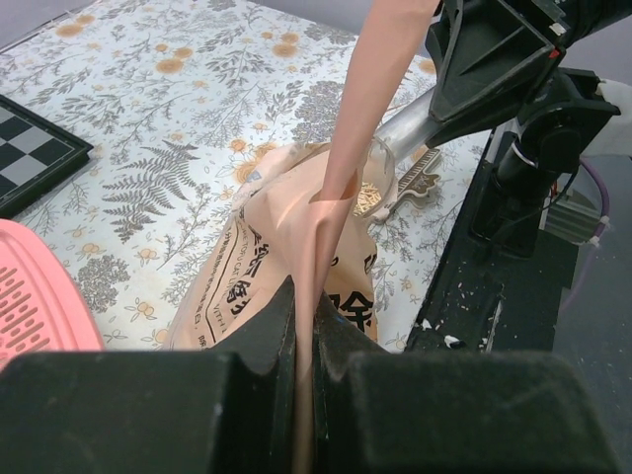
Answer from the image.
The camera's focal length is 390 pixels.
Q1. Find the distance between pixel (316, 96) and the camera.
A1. approximately 560 millimeters

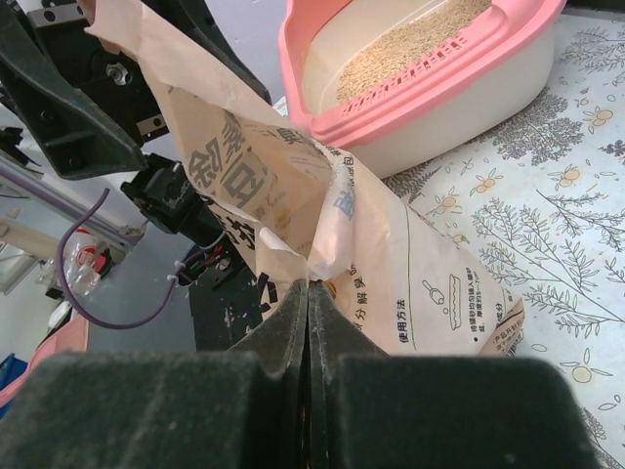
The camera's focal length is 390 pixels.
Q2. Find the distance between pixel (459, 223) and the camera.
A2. approximately 325 millimeters

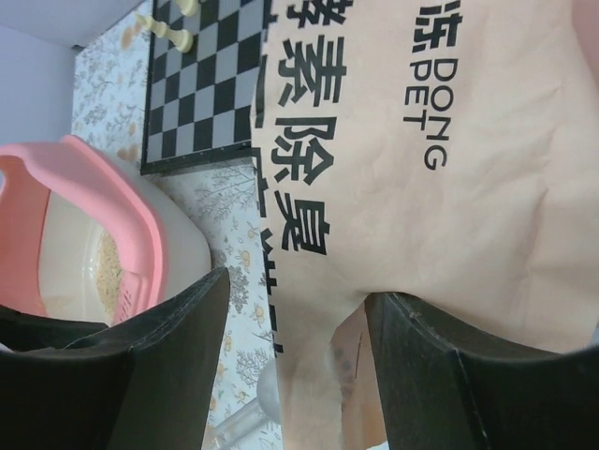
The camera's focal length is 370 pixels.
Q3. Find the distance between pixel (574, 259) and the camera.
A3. approximately 102 millimeters

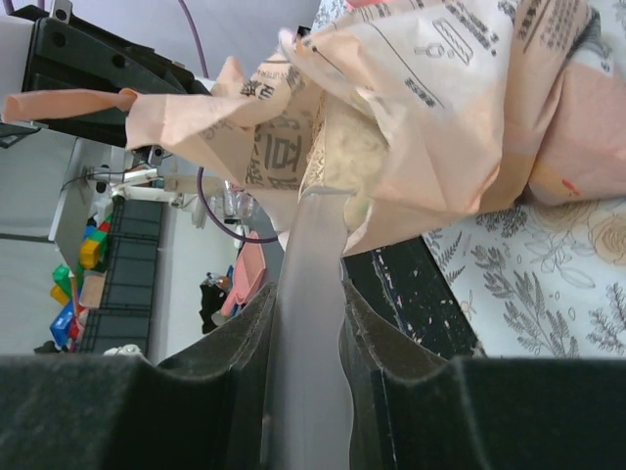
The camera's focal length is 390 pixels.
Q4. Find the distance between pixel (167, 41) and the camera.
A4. approximately 718 millimeters

